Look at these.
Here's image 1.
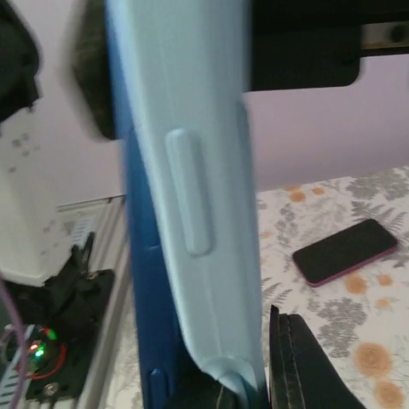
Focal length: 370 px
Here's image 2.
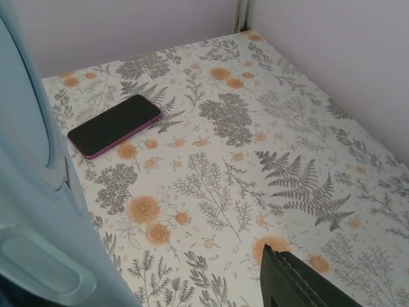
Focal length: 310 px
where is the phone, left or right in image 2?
left

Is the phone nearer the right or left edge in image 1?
right

